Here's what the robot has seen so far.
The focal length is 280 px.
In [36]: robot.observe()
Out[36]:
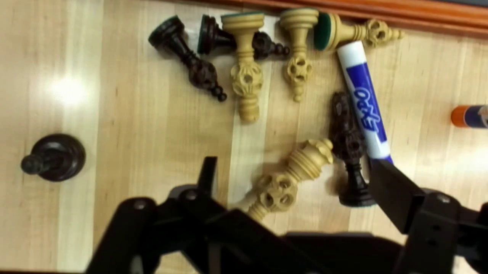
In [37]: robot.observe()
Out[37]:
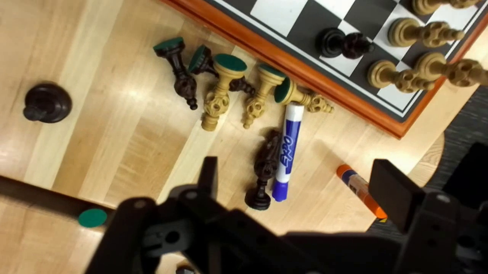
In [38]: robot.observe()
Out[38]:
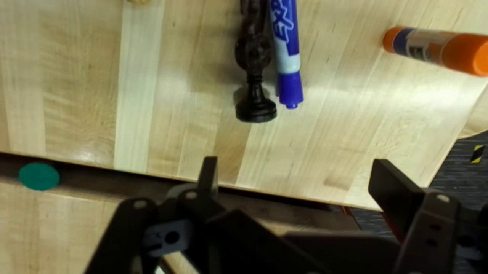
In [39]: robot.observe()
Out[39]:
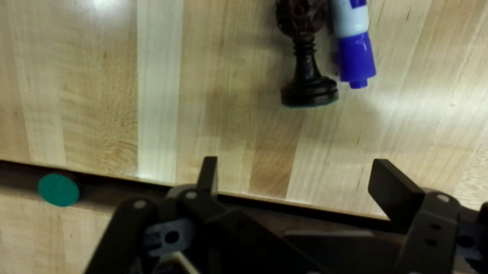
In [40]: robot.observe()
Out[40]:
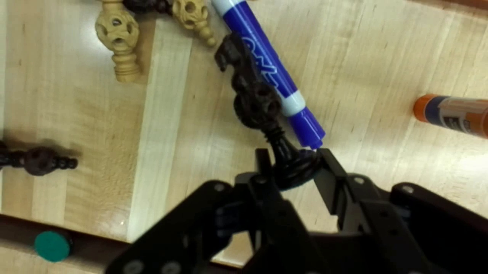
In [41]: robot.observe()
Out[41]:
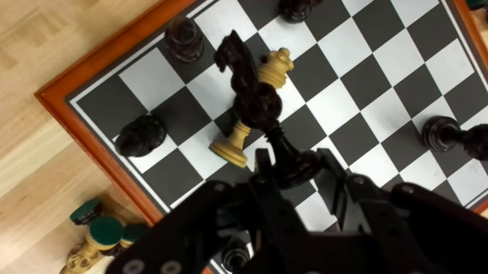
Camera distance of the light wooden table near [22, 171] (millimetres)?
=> 252 millimetres
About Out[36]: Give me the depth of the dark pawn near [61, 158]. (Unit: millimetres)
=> 201 millimetres
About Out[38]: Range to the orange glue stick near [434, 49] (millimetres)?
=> 158 millimetres
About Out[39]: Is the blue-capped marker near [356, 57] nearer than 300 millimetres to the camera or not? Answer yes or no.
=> yes
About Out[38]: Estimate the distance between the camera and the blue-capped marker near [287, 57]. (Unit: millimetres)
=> 190 millimetres
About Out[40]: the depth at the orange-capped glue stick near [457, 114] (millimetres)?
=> 151 millimetres
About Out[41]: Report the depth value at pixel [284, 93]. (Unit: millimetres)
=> 258 millimetres
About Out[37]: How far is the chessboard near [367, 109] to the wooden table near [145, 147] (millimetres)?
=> 240 millimetres
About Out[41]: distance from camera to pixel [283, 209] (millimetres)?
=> 97 millimetres
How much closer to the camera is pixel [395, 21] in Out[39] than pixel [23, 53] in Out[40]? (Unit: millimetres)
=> 46 millimetres
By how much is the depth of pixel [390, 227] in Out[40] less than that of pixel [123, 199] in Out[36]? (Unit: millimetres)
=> 132 millimetres
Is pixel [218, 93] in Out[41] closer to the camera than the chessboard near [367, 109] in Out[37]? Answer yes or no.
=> yes
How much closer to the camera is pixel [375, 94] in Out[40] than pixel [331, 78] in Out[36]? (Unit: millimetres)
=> 34 millimetres
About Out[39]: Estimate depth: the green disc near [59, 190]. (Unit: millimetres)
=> 198 millimetres
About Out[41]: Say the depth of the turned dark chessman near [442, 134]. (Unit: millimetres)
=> 272 millimetres
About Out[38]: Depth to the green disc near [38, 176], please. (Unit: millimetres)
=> 226 millimetres
